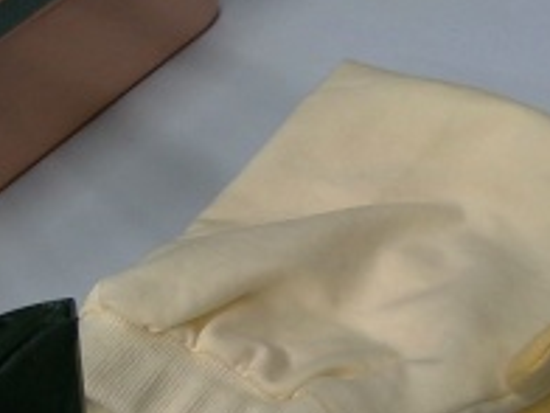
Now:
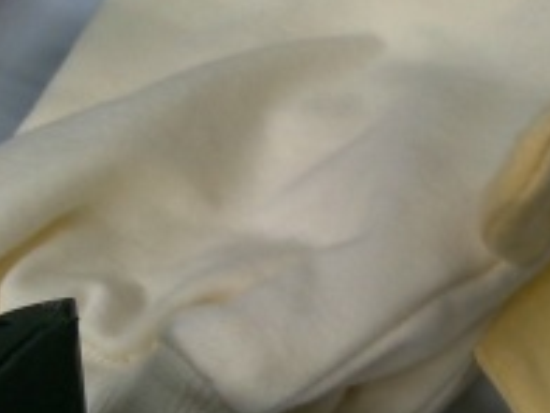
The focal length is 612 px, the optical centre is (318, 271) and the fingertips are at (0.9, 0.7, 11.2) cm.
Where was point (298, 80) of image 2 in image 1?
[403, 230]
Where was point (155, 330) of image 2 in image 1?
[301, 385]
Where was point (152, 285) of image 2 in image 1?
[293, 352]
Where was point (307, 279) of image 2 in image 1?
[400, 377]
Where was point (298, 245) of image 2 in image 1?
[390, 350]
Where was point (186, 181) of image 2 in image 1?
[321, 286]
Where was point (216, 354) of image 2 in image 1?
[346, 410]
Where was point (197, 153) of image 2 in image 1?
[332, 270]
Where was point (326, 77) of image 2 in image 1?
[422, 232]
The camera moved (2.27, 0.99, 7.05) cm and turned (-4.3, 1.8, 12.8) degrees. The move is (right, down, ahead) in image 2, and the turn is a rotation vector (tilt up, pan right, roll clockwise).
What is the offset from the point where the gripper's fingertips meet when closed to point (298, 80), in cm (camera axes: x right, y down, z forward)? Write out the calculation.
Same point in image 1: (403, 230)
Lens distortion: small
Corrected for the turn = (403, 230) rotated by (4.3, -1.8, -12.8) degrees = (368, 168)
Parallax in y = 168 - 80 = 88 px
Pixels from centre = 168 - 271 = -103 px
Depth = (focal length * move down - pixels from centre * move ahead) / parallax = (612 * 0.99 - (-103) * 7.05) / 88 = (605.88 - (-726.15)) / 88 = 1332.03 / 88 = 15.1 cm
Right of the camera = (x - centre x) * depth / focal length = (298 - 318) * 15.1 / 612 = -0.5 cm
Down from the camera = (y - centre y) * depth / focal length = (80 - 271) * 15.1 / 612 = -4.7 cm
From the fingertips = (right, down, depth) - fingertips = (-0.5, -4.7, 15.1) - (0.9, 0.7, 11.2) = (-1.4, -5.4, 3.9) cm
Between the fingers? no
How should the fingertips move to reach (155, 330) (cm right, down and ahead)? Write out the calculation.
Same point in image 1: (301, 385)
Lens distortion: small
Corrected for the turn = (301, 385) rotated by (4.3, -1.8, -12.8) degrees = (303, 342)
Parallax in x = 303 - 155 = 148 px
Pixels from centre = 303 - 318 = -15 px
Depth = (focal length * move right - pixels from centre * move ahead) / parallax = (612 * 2.27 - (-15) * 7.05) / 148 = (1389.24 - (-105.75)) / 148 = 1494.99 / 148 = 10.1 cm
Right of the camera = (x - centre x) * depth / focal length = (155 - 318) * 10.1 / 612 = -2.7 cm
Down from the camera = (y - centre y) * depth / focal length = (330 - 271) * 10.1 / 612 = 1.0 cm
From the fingertips = (right, down, depth) - fingertips = (-2.7, 1.0, 10.1) - (0.9, 0.7, 11.2) = (-3.6, 0.3, -1.1) cm
Between the fingers? maybe
